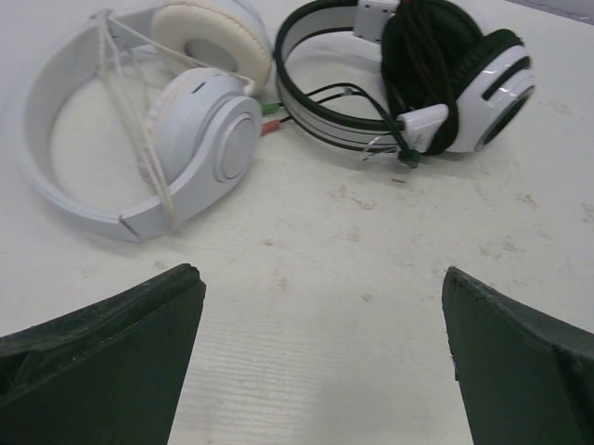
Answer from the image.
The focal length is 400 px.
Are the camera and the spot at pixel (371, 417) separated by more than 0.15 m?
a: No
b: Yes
b
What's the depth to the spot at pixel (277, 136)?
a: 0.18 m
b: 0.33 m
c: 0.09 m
b
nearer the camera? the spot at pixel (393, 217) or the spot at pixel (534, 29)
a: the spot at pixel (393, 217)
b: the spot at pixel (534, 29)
a
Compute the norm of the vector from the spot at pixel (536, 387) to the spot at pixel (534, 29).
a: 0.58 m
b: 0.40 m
a
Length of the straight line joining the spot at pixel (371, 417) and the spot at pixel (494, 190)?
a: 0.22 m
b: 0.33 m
a
